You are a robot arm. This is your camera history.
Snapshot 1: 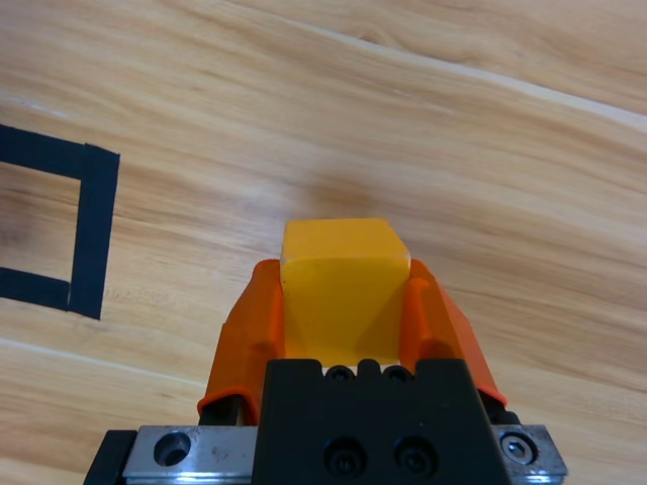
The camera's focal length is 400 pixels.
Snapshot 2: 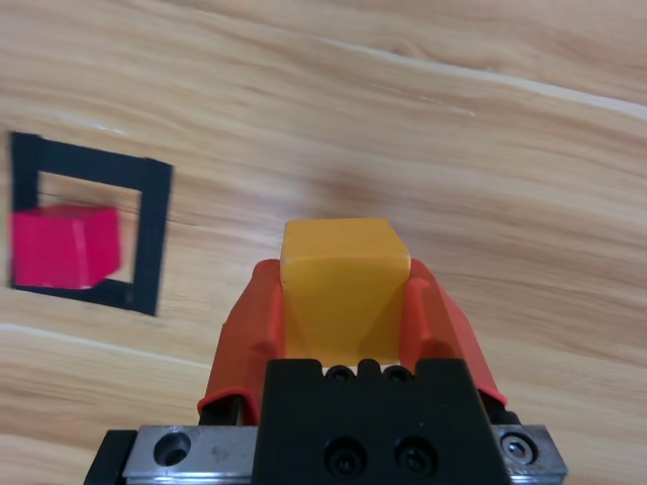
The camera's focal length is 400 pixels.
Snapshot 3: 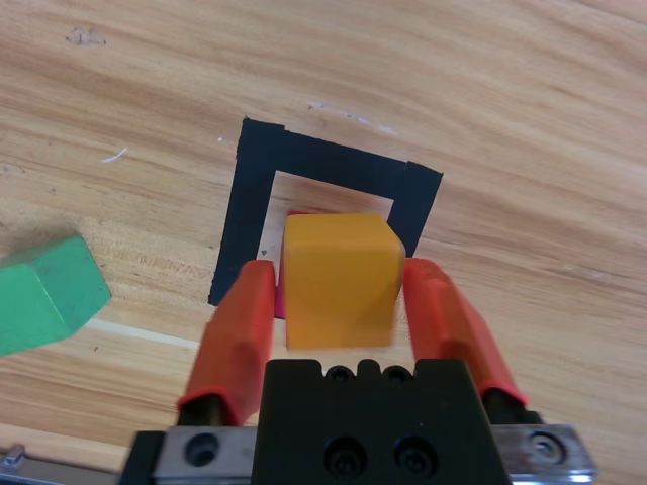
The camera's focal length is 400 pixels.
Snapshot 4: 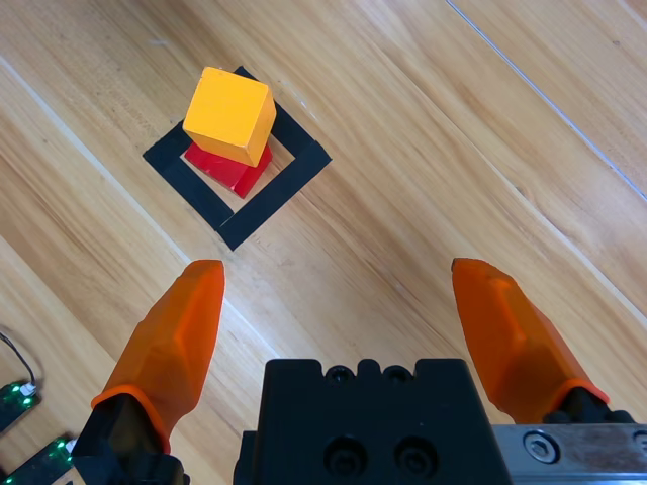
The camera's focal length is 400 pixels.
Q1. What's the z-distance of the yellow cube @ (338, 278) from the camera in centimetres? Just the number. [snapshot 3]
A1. 13.0

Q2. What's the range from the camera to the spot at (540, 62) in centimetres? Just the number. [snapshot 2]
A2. 22.0

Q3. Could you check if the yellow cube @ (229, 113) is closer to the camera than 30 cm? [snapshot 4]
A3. yes

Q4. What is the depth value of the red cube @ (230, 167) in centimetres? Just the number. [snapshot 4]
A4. 26.0

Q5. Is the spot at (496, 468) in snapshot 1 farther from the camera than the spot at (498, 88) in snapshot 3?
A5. no

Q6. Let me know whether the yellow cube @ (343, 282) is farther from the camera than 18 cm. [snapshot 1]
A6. no

